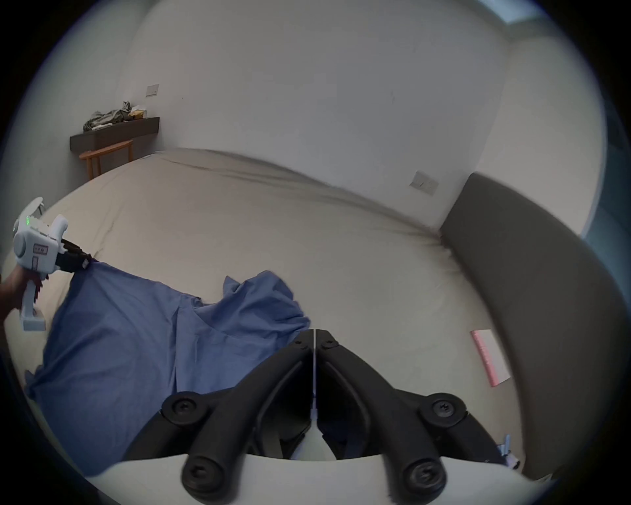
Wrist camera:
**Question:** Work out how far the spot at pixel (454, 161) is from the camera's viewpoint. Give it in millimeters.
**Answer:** 859mm

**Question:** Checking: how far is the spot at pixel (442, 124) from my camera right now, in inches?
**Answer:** 29.7in

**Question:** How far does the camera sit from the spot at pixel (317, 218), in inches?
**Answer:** 26.8in

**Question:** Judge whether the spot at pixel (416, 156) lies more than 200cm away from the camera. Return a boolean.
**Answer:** false

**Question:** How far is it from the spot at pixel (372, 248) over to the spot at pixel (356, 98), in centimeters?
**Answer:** 84.3cm

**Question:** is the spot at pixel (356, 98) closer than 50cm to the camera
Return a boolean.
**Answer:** false

